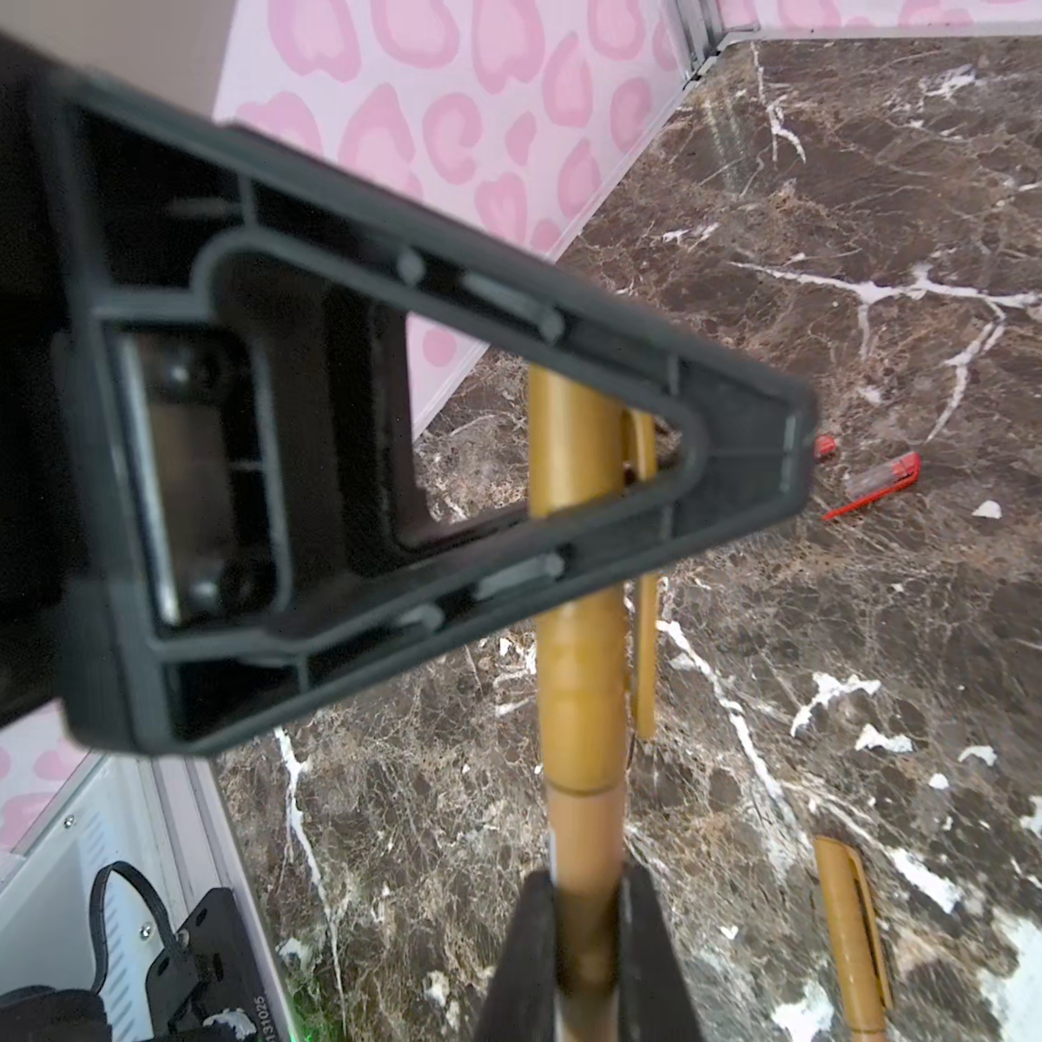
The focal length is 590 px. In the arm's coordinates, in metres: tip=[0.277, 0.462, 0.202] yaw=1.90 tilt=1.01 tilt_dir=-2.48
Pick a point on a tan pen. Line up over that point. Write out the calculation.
Tan pen: at (847, 895)
Where the gripper would land: (572, 855)
Offset right in the image ≈ 0.022 m
Offset up in the image ≈ -0.018 m
Image right, in the arm's axes = (cos(yaw), sin(yaw)) = (cos(1.90), sin(1.90)) = (-0.323, 0.946)
Image up, in the arm's axes = (-sin(yaw), cos(yaw)) = (-0.946, -0.323)
Move = offset right * image right + offset up * image up = 0.022 * (-0.323, 0.946) + (-0.018) * (-0.946, -0.323) = (0.010, 0.027) m
Target = tip + move = (0.277, 0.462) + (0.010, 0.027) = (0.287, 0.489) m
Distance to move = sqrt(0.010^2 + 0.027^2) = 0.029 m
Lined up before moving (within 0.02 m)? 0.029 >= 0.02, so no
